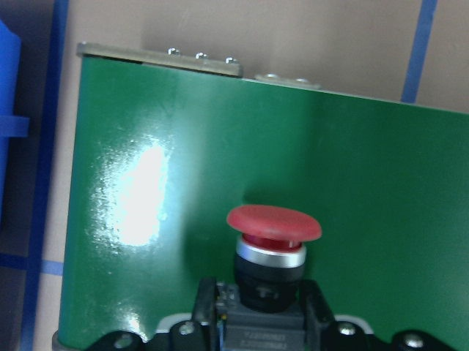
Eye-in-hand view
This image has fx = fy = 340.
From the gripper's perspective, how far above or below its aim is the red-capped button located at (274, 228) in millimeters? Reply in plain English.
To bring the jaws onto the red-capped button located at (274, 228) vertically in the wrist view, the gripper should travel 38 mm up.
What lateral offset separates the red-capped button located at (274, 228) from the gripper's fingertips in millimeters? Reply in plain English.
To line the gripper up with the red-capped button located at (274, 228), it needs to move 3 mm to the right.
